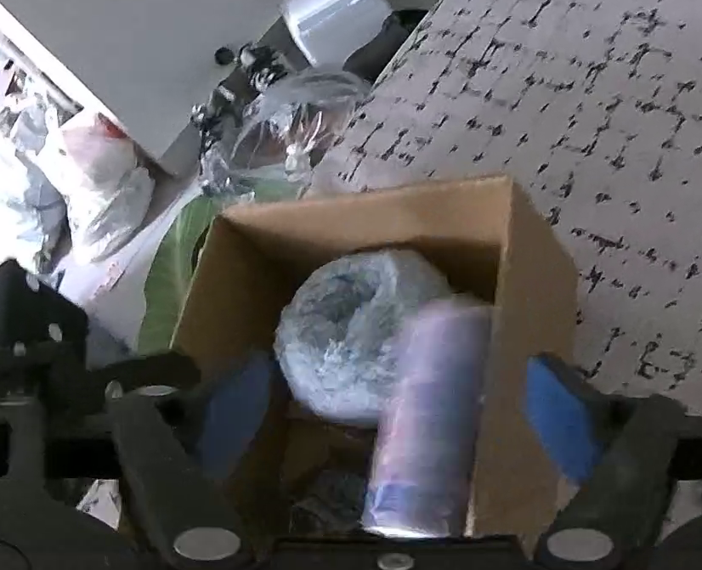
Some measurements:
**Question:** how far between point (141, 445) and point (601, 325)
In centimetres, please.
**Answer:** The distance is about 24.6 cm.

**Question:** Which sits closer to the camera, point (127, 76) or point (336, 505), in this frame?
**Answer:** Point (336, 505) is nearer the lens.

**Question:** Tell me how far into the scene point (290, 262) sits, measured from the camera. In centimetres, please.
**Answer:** 32.5 cm, roughly.

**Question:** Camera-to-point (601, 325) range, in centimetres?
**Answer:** About 28.0 cm.

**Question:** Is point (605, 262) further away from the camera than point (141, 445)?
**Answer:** yes

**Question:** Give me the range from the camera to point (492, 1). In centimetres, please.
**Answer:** Depth: 40.4 cm.

